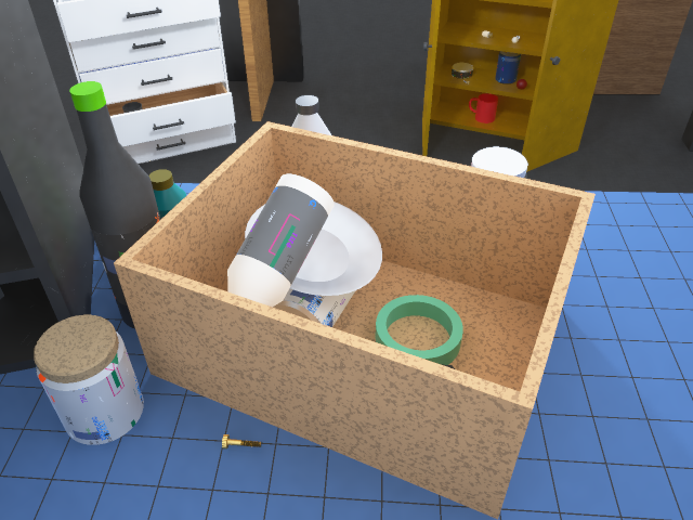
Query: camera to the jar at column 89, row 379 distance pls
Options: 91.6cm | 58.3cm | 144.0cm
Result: 58.3cm
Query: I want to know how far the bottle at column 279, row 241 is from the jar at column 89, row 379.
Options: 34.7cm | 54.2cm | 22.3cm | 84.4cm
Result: 22.3cm
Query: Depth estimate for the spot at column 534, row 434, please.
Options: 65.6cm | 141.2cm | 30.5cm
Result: 65.6cm
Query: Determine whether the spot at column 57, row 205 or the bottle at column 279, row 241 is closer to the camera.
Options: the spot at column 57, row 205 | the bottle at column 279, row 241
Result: the bottle at column 279, row 241
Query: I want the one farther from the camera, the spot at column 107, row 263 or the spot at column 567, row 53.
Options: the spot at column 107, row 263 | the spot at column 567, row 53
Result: the spot at column 567, row 53
